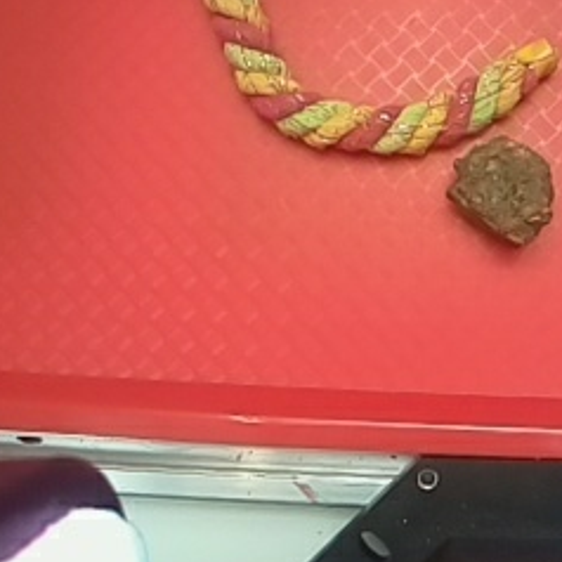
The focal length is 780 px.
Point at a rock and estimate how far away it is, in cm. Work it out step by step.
Pixel: (504, 187)
Edges: (457, 166), (552, 213)
Apparent span = √((552 - 457)² + (213 - 166)²) = 106 px
Real span ≈ 3.6 cm
Distance = focal length · real span / apparent span = 780 · 3.6 / 106 = 26.5 cm
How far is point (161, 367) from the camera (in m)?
0.290
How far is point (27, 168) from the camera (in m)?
0.300
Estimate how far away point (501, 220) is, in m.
0.257
